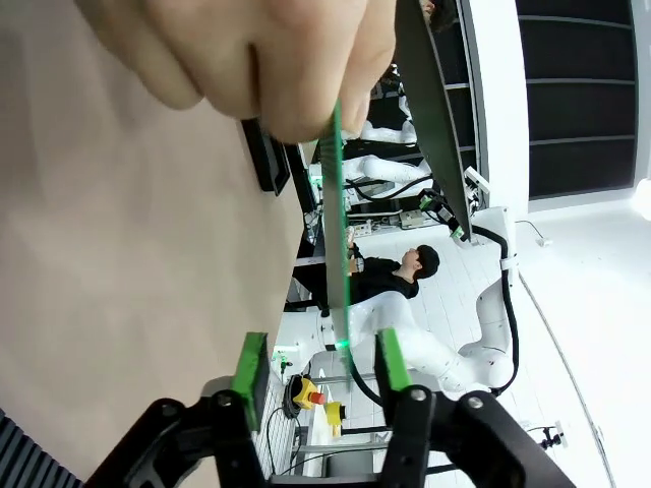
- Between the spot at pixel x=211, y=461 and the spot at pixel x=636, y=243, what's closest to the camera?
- the spot at pixel x=211, y=461
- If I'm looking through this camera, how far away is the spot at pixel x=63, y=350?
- about 0.20 m
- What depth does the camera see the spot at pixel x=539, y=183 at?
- about 4.39 m
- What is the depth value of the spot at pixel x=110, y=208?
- about 0.27 m
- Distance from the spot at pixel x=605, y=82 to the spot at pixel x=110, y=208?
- about 5.48 m
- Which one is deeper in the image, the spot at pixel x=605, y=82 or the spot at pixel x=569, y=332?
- the spot at pixel x=605, y=82
